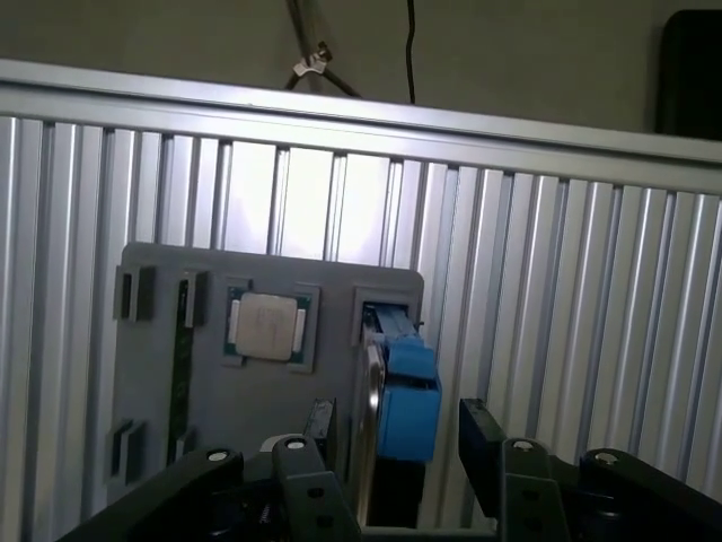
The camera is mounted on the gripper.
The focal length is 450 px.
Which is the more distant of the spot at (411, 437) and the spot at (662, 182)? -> spot at (662, 182)
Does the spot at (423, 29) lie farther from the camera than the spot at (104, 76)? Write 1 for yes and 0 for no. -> 1
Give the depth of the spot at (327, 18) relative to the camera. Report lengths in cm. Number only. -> 107.3
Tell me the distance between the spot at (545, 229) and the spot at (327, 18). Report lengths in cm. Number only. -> 98.5
